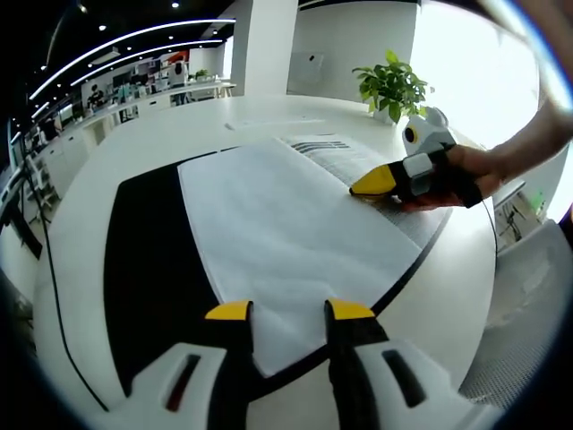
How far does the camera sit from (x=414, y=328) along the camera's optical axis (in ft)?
0.365

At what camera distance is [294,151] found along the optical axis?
0.293 m

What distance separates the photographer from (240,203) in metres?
0.200

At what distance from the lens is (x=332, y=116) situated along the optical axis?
1.982ft

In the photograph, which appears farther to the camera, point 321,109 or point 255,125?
point 321,109

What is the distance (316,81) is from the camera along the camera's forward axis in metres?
2.604

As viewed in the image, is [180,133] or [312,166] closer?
[312,166]

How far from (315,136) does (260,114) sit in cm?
25.7

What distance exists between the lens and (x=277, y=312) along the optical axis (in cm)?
11.9

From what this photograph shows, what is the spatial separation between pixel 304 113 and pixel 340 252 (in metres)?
0.571

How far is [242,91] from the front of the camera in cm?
227.7

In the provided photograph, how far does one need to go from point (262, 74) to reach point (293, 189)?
2.848 m

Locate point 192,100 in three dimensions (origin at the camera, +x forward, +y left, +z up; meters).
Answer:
(3.125, 2.060, 2.444)

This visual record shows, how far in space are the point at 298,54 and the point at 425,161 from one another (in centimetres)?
368.2

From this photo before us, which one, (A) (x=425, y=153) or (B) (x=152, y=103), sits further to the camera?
(B) (x=152, y=103)

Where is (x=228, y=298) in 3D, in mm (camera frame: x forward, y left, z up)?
(123, 44, -61)

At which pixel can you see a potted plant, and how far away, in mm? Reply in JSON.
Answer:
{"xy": [390, 84], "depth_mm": 583}

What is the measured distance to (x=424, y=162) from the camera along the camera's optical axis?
0.159 metres
